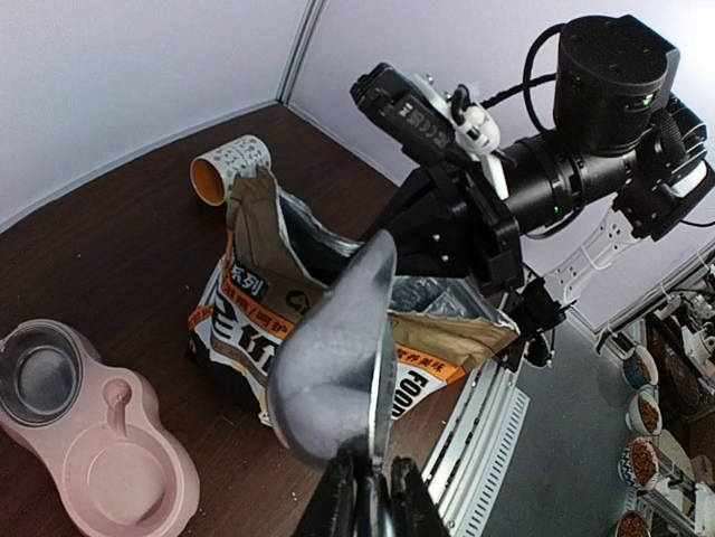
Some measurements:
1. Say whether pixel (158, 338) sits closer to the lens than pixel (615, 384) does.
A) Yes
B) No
A)
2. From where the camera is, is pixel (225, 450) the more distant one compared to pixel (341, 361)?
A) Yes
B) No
A)
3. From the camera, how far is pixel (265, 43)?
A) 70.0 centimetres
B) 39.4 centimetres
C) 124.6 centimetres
A)
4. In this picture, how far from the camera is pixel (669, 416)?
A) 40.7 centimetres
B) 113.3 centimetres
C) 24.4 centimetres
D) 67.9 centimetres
B)
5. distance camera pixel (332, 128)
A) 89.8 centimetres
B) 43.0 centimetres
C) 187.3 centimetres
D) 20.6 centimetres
A)
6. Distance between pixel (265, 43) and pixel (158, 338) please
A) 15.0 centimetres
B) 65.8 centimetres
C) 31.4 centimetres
B)
